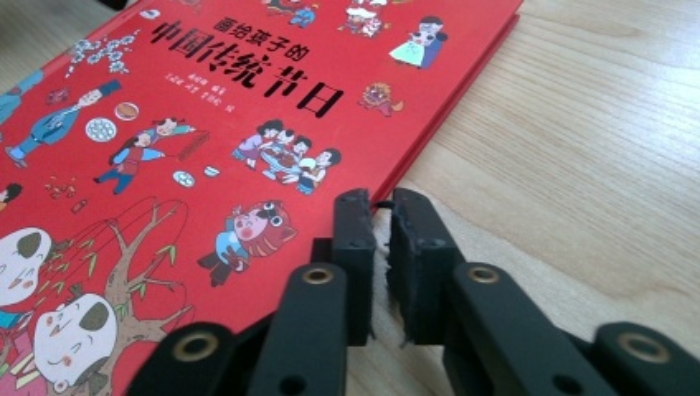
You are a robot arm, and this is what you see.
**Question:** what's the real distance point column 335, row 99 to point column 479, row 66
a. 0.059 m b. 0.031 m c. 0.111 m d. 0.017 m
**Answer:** a

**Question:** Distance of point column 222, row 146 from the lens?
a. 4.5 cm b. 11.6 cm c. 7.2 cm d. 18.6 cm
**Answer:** b

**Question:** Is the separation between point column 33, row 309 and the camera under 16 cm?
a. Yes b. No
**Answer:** a

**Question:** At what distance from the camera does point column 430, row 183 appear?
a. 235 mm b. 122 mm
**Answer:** b

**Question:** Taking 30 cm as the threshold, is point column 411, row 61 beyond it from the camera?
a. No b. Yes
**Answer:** a

